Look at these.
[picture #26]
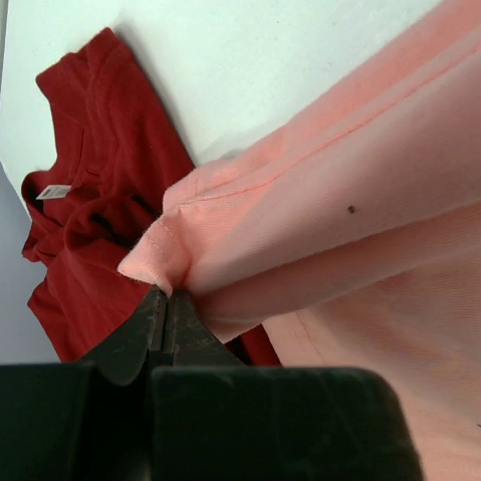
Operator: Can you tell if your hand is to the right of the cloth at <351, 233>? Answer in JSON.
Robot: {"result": false}
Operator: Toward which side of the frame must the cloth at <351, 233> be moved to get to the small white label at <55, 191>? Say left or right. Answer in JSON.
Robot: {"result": "left"}
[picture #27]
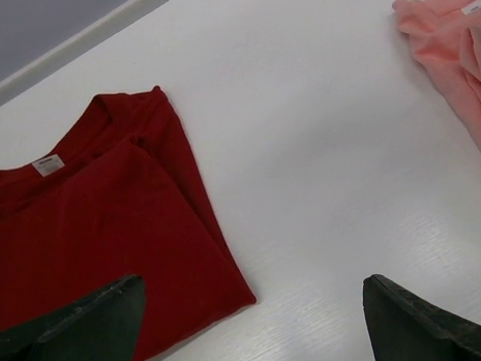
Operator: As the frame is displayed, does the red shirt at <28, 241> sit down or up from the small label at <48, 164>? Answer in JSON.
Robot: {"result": "down"}
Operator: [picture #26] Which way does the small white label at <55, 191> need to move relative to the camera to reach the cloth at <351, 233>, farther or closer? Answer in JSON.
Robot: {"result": "closer"}
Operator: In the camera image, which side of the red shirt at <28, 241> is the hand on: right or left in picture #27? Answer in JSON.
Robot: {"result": "right"}
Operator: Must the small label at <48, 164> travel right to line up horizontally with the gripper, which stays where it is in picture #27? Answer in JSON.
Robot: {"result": true}
